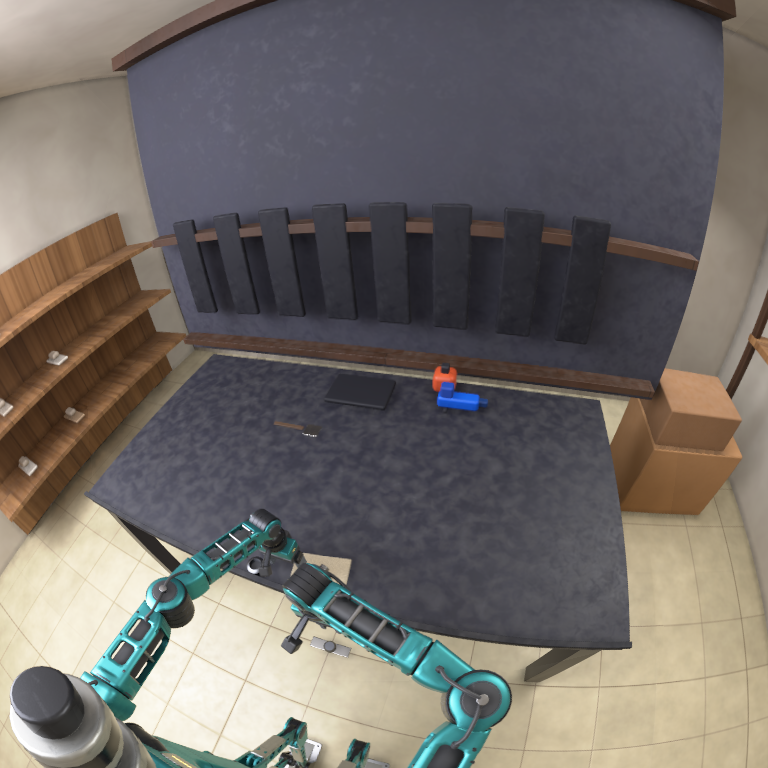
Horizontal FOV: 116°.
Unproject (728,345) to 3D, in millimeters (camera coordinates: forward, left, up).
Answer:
(1898, -2462, 275)

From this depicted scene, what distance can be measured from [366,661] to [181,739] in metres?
0.946

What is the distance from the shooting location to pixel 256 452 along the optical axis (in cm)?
131.3

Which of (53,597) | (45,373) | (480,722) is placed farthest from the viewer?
(45,373)

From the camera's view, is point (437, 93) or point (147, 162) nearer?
point (437, 93)

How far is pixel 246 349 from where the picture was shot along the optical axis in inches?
73.57

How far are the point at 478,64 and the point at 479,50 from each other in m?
0.055

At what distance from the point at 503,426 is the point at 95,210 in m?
3.043

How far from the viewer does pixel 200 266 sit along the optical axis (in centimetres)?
161.4

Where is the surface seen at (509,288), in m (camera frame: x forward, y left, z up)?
(1.298, -0.458, 0.348)

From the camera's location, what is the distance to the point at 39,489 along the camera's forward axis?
177.8cm

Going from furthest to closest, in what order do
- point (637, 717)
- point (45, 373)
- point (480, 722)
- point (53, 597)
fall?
point (45, 373), point (53, 597), point (637, 717), point (480, 722)

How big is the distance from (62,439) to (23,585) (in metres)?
1.061

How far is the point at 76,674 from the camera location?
1055 mm

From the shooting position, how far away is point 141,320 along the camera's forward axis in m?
2.652

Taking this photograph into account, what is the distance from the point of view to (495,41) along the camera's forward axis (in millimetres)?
860

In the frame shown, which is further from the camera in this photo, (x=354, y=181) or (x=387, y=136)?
(x=354, y=181)

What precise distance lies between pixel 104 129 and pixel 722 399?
4.310m

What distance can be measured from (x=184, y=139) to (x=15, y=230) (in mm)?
1420

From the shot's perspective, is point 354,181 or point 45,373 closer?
point 354,181

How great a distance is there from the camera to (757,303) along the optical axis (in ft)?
5.104

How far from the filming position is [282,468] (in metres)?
1.249

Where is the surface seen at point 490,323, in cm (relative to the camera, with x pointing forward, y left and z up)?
(155.2, -45.3, 25.7)
